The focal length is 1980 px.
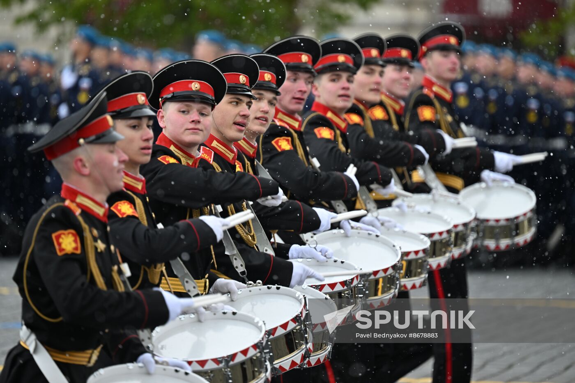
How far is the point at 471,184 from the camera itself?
17.1 m

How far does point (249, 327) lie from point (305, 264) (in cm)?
274

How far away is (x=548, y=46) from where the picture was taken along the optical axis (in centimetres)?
4475

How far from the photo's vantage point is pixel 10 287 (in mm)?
21453

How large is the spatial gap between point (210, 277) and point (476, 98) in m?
19.1

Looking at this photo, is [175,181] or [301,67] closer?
[175,181]

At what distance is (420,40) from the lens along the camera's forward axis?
698 inches

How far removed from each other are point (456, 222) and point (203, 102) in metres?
4.73

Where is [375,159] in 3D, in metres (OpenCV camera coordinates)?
(0.63, -0.23, 14.16)

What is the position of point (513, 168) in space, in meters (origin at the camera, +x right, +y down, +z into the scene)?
(3.10, -0.32, 27.17)

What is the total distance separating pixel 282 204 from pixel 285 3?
25648 millimetres

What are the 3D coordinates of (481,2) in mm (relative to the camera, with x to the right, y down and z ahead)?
(6066, -5894, 61625)

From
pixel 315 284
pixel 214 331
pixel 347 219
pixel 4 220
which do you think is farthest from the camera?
pixel 4 220

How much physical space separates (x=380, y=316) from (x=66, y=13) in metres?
22.7

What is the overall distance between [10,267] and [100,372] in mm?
17367

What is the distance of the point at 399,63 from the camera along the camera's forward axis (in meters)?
16.5

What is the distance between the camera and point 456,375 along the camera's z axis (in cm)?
1403

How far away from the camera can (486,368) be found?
1539 centimetres

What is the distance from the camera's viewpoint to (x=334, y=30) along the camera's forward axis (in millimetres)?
38187

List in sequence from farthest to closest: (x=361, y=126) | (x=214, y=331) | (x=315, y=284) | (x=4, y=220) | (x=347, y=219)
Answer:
(x=4, y=220) > (x=361, y=126) > (x=347, y=219) > (x=315, y=284) > (x=214, y=331)

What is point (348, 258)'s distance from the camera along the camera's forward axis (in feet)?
37.8

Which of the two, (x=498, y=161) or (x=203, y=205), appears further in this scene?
(x=498, y=161)

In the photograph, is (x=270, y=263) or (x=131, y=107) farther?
(x=270, y=263)
